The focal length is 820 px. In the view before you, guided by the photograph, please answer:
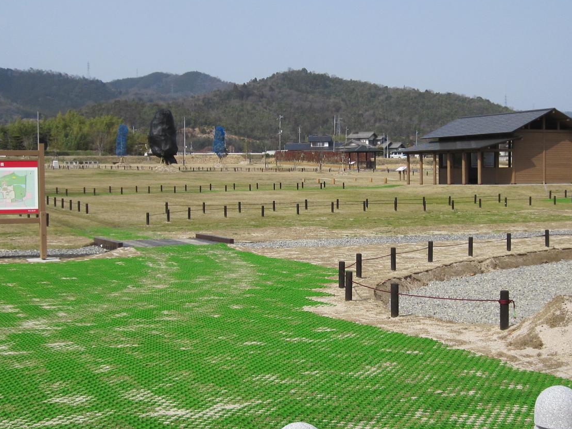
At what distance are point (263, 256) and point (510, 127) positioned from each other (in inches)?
1536

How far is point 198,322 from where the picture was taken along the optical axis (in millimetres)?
11955

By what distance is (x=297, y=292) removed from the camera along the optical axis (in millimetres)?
14681

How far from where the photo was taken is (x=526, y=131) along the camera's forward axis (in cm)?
5638

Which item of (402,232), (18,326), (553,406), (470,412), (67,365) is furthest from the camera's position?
(402,232)

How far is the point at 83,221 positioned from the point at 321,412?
26931 millimetres

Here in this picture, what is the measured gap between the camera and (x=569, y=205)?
39880 mm

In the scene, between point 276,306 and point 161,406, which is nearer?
point 161,406

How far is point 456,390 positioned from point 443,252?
44.3 ft

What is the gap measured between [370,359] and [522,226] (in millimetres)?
21291

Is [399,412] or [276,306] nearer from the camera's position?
[399,412]

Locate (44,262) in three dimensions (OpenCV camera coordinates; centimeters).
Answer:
(-578, 115, 1985)

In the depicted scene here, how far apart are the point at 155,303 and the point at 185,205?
28113 millimetres

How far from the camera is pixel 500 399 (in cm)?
788

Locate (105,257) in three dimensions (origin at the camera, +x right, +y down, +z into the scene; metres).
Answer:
(-4.49, 1.07, 20.68)

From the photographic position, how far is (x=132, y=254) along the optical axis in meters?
21.2

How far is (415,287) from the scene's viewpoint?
55.5 feet

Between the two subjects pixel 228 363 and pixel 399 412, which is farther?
pixel 228 363

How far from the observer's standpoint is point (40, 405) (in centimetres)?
785

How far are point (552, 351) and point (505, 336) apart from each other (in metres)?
1.04

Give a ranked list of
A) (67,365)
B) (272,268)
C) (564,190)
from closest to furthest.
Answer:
(67,365), (272,268), (564,190)

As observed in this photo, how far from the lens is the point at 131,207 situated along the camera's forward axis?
4076 centimetres

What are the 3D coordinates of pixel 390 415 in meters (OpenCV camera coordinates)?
(0.94, 1.81, 7.38)
